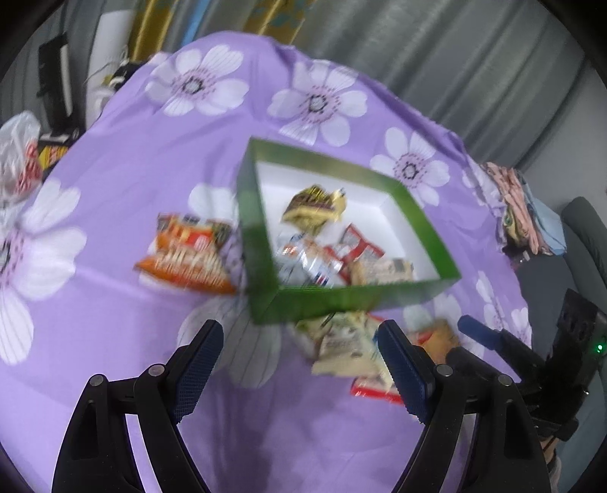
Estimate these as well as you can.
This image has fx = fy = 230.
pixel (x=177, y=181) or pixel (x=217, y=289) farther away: pixel (x=177, y=181)
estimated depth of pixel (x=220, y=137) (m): 0.333
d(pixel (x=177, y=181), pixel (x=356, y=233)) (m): 0.241
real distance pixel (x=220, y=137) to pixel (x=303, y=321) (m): 0.317
